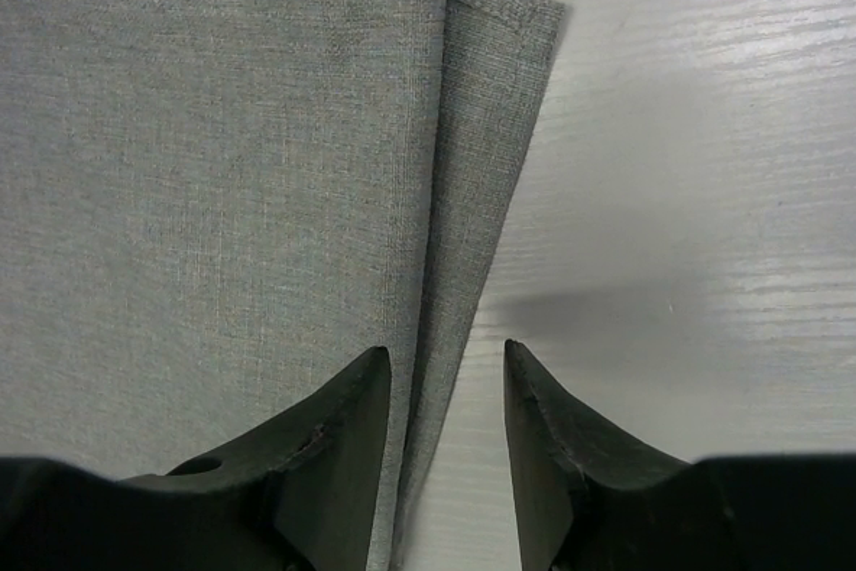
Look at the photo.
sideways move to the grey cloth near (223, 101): Left 7.3 centimeters
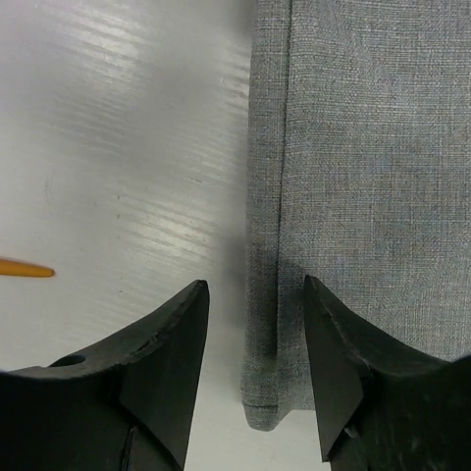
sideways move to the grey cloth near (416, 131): Right 6.3 centimeters
